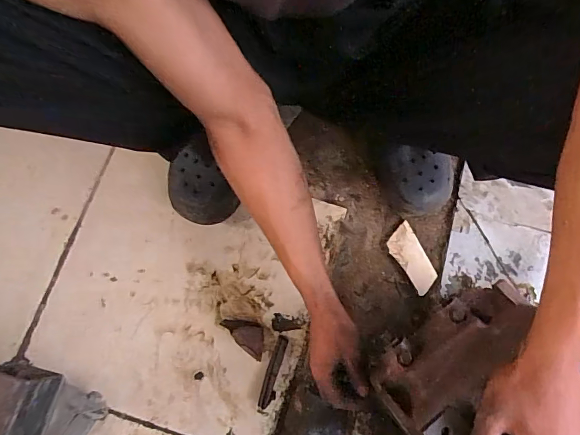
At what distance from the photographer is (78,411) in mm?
515

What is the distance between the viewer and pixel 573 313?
0.286 m

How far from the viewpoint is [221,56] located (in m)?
0.353

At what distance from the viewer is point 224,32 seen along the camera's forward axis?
36.5 cm

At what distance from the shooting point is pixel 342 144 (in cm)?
67.3

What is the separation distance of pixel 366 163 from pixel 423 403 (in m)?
0.388

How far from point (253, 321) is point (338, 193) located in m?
0.245

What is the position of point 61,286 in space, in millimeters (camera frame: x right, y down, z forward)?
(-342, 106, 618)

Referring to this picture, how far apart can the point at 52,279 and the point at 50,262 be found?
0.035 metres

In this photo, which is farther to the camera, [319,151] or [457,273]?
[319,151]

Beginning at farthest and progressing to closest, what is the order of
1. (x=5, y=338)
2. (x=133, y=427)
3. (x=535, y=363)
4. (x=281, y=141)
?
(x=5, y=338), (x=133, y=427), (x=281, y=141), (x=535, y=363)

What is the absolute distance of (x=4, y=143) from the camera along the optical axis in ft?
2.265

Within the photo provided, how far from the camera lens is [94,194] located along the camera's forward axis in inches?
26.55

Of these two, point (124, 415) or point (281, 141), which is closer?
point (281, 141)

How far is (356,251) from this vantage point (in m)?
0.621

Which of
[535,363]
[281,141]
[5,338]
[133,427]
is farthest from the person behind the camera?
[5,338]

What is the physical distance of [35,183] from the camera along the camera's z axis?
67.5 cm

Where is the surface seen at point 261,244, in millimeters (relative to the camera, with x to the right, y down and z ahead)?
(-44, 45, 633)

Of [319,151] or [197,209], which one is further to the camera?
[319,151]

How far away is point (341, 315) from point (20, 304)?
52.8 cm

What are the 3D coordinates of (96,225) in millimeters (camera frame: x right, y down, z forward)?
(-306, 15, 657)

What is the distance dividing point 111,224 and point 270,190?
0.351 meters

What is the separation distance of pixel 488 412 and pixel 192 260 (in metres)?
0.458
